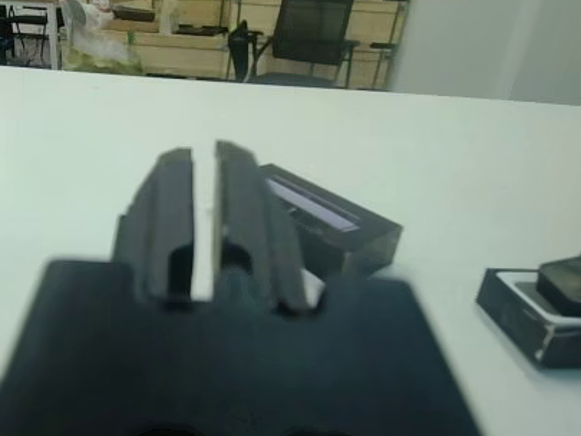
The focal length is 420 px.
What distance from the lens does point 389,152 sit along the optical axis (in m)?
0.460

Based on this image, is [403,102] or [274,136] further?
[403,102]

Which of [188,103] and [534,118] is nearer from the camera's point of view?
[188,103]

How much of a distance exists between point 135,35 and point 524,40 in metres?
2.283

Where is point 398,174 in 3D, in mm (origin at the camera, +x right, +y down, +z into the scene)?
(94, -40, 406)

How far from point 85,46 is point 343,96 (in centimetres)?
209.0

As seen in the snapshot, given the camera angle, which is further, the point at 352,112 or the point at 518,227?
the point at 352,112

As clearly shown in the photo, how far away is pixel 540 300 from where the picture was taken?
0.219 metres

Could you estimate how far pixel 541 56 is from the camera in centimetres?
266.1

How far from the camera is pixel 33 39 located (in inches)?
123.04

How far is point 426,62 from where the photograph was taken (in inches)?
106.09

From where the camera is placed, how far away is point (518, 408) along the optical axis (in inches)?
7.26

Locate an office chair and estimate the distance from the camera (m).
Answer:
[310, 38], 2.472 m

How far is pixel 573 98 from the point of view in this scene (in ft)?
9.041

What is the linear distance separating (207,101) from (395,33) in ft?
8.323

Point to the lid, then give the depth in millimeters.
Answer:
(329, 223), 243 millimeters

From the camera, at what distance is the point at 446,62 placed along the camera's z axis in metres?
2.694

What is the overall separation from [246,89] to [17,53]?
136.22 inches

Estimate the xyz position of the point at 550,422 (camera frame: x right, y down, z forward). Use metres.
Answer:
(0.093, 0.074, 0.180)
